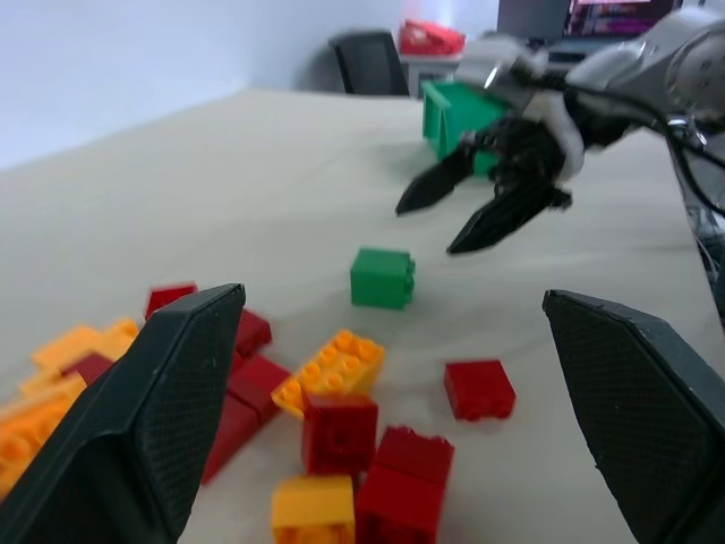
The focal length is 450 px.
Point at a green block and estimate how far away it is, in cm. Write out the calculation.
Pixel: (381, 272)
Edge pixels: (350, 275), (414, 282)
Size in the image = √((414 - 350)² + (282 - 275)²) = 64 px
Real size ≈ 4.4 cm
Depth = focal length · real size / size in the image = 450 · 4.4 / 64 = 30.9 cm
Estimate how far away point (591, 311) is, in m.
0.084
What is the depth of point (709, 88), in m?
0.275
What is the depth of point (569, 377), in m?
0.093
